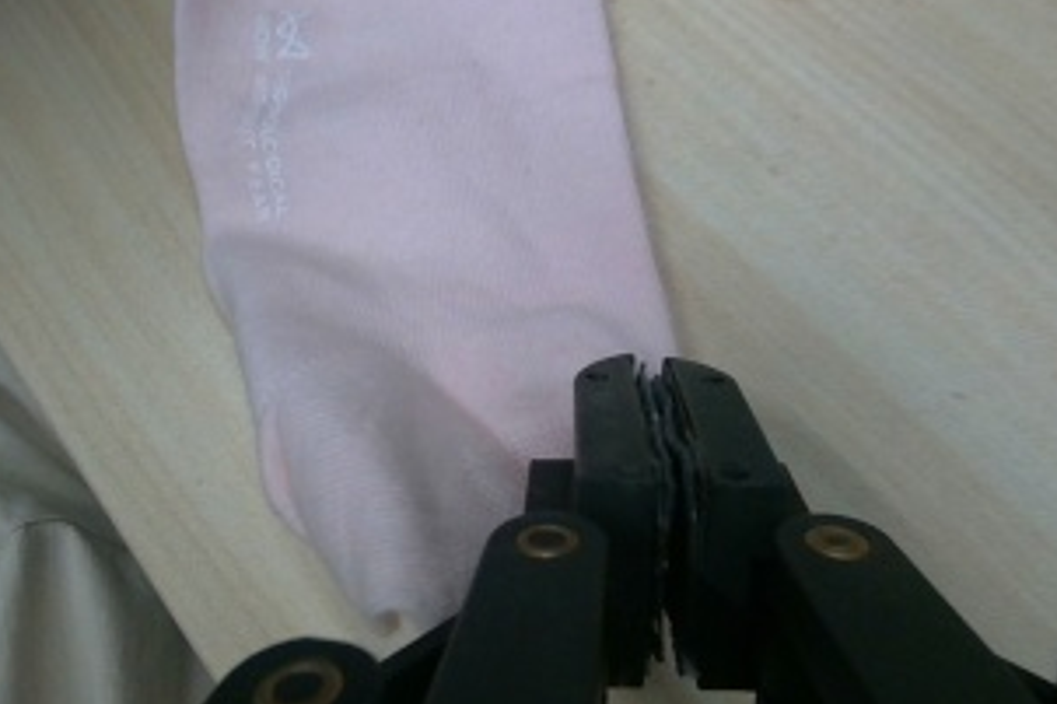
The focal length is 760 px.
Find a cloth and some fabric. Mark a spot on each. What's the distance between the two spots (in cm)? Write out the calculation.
Cloth: at (26, 681), depth ≈ 16.3 cm
Fabric: at (432, 271), depth ≈ 10.9 cm
Gap in the image plane ≈ 12.7 cm
Depth gap = 16.3 - 10.9 = 5.4 cm
Total distance = sqrt(gap in the image plane^2 + depth gap^2) = sqrt(12.7^2 + 5.4^2) = 13.8 cm
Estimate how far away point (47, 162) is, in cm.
15.0
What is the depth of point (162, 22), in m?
0.154
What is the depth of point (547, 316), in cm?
10.6
